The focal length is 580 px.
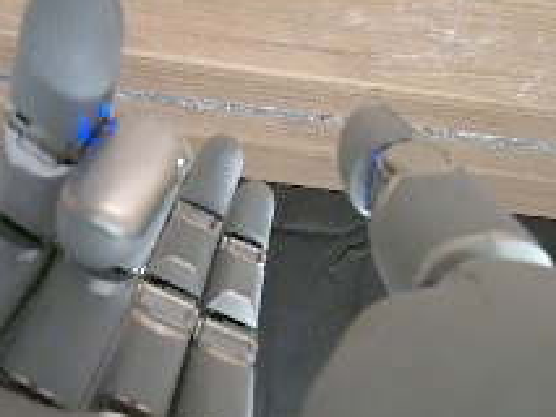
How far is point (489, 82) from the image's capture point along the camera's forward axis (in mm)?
387

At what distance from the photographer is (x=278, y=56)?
1.196 ft

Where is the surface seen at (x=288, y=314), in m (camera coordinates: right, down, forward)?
(0.009, 0.120, 0.712)

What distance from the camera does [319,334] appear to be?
0.717 metres

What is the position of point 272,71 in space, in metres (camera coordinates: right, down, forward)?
(-0.006, -0.079, 0.388)

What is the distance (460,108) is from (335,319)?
0.349 m

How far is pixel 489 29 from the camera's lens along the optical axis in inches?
12.78

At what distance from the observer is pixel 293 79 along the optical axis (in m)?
0.399

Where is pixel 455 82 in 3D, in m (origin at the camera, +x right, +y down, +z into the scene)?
(0.103, -0.069, 0.390)

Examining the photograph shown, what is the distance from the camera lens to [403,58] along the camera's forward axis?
14.17 inches

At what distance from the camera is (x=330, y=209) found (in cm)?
73.5

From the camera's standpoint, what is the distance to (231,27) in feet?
1.094

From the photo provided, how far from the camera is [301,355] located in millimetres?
709
